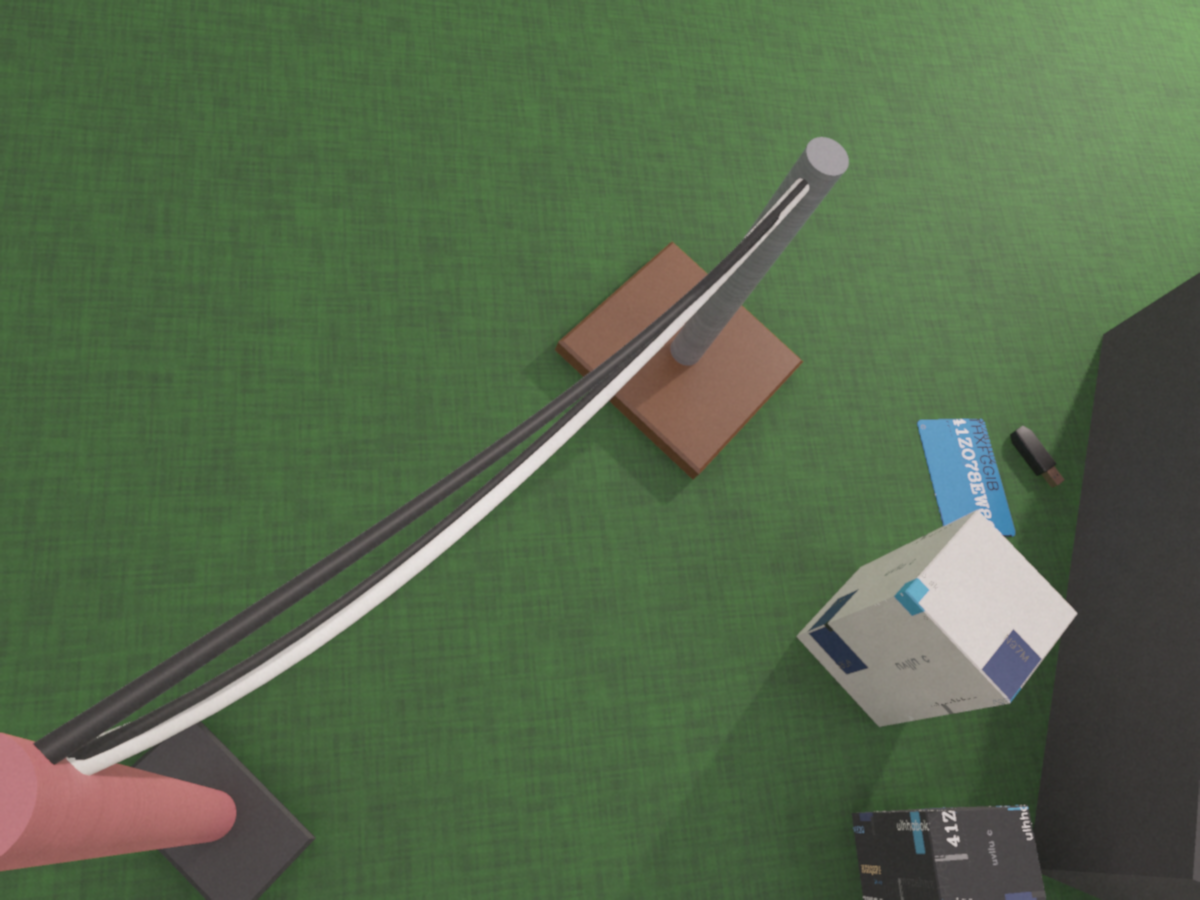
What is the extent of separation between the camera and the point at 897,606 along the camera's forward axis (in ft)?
1.560

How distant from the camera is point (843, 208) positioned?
0.708m

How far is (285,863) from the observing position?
1.480ft

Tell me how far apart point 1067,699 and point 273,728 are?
1.543 feet

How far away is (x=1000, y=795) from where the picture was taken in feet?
1.872

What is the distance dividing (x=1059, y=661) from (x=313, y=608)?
18.34 inches

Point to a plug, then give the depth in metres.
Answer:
(1036, 455), 0.656 metres

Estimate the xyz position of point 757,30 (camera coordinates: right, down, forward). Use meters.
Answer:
(0.125, -0.334, 0.753)

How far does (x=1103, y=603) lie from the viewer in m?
0.595

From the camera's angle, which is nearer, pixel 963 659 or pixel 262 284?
pixel 963 659

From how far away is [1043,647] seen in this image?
1.543 feet

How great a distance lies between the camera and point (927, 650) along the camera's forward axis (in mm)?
480

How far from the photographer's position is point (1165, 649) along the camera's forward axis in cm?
52.9

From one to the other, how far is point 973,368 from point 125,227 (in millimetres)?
570

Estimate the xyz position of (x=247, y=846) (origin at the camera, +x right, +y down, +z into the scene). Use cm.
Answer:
(-16.8, 18.9, 45.0)

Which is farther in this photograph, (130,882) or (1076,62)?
(1076,62)

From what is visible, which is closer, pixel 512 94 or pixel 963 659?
pixel 963 659

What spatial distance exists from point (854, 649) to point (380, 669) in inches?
10.34
